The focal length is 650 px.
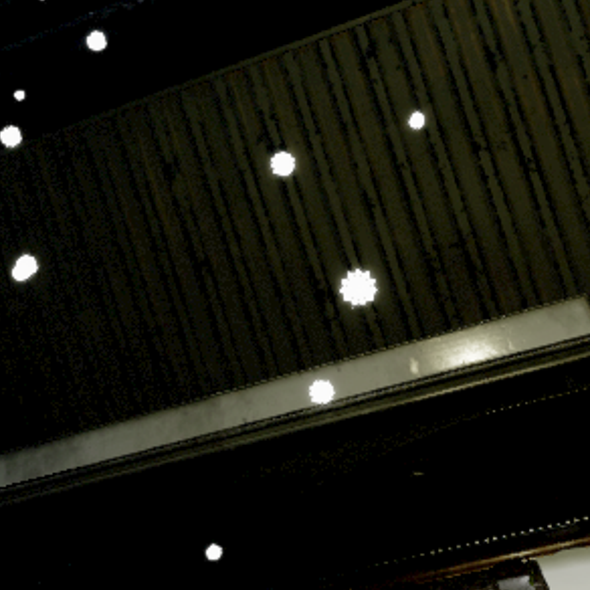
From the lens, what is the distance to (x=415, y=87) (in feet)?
15.1

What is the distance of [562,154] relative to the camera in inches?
181

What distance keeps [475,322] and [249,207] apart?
1.88 meters

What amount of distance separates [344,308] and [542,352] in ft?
4.58

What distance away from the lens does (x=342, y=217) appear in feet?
15.9

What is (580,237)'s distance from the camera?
15.4ft

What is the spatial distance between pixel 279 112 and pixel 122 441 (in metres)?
2.85

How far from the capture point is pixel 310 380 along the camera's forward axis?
497 centimetres

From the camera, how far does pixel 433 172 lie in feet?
15.5

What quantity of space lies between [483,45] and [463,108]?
0.46m

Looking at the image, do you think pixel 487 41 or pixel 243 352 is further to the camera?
pixel 243 352

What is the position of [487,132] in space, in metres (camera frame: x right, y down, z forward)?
(1.38, -1.19, 4.64)

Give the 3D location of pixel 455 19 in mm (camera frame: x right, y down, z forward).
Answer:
(1157, -2005, 4539)

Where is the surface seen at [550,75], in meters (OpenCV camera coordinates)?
(1.79, -1.56, 4.50)

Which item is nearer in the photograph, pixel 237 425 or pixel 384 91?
pixel 384 91

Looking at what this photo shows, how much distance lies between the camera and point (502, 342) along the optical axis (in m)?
4.71

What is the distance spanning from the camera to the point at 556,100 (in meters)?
4.53

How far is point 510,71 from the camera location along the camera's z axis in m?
4.54

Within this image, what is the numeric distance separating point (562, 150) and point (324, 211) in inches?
68.0

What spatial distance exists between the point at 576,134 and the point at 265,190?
2.25m
